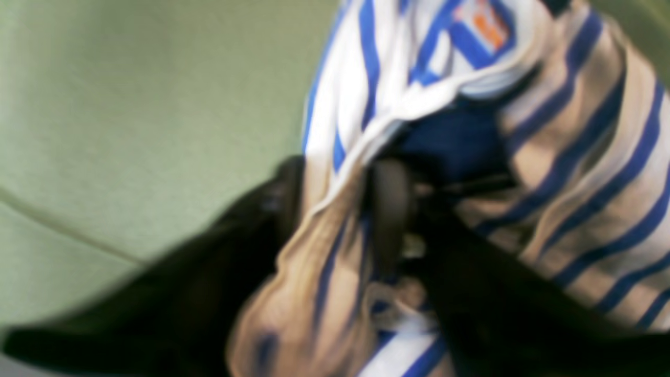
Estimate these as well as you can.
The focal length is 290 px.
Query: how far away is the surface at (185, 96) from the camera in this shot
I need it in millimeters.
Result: 115 millimeters
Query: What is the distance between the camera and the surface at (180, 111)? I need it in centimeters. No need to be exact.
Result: 12 centimeters
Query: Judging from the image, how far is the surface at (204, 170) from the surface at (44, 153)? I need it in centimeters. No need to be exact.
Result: 7 centimeters
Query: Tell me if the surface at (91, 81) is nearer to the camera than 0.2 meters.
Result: Yes
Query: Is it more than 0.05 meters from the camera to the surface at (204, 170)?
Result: Yes
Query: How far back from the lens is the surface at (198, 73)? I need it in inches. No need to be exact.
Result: 4 inches
